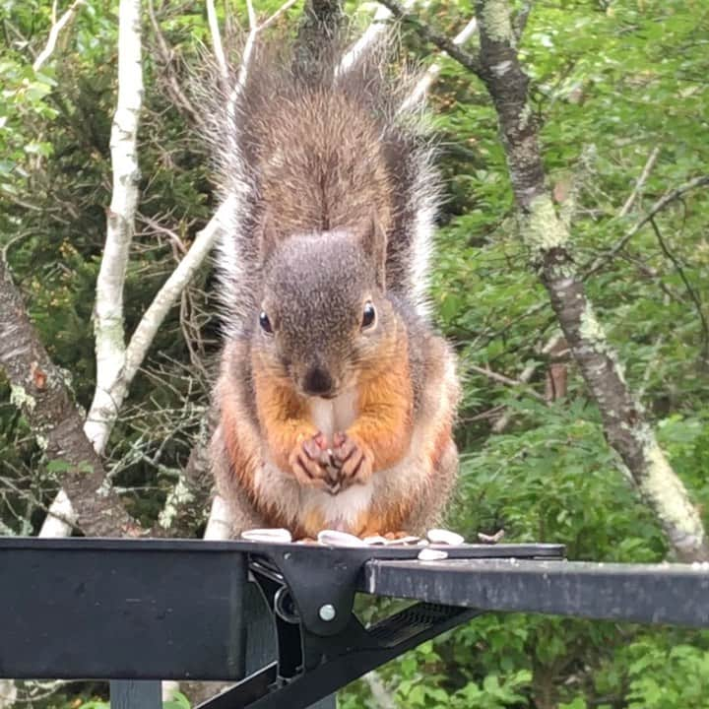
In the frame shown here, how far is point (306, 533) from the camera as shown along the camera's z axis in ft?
7.73

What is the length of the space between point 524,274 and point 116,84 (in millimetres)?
3494

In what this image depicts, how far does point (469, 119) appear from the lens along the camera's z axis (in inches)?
184

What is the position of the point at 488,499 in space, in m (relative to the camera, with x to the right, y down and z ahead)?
(0.45, 0.49, 4.38)

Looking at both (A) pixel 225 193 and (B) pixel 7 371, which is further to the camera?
(B) pixel 7 371

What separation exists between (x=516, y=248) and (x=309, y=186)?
249cm

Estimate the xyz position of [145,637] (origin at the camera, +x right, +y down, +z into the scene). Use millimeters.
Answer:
(-228, 309, 1421)

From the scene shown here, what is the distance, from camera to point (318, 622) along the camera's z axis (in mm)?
1337

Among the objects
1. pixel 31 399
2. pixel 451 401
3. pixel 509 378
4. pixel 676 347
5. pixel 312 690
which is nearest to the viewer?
pixel 312 690

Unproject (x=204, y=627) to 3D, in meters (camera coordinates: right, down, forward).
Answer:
(-0.16, 0.30, 1.42)

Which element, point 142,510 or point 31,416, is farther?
point 142,510

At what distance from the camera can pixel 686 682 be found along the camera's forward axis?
13.4 ft

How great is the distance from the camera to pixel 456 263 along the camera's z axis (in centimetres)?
462

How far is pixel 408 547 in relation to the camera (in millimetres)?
1532

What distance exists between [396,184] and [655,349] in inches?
86.2

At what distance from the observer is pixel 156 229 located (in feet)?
20.0

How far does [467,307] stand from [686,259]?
2.72 ft

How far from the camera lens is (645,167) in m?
4.62

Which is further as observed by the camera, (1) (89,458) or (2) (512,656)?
(2) (512,656)

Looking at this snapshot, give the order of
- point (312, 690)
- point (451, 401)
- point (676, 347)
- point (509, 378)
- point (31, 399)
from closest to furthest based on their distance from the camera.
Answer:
point (312, 690), point (451, 401), point (31, 399), point (676, 347), point (509, 378)

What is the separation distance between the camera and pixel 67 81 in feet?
23.6

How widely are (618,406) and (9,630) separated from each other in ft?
8.00

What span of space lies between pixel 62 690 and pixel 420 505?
4602 mm
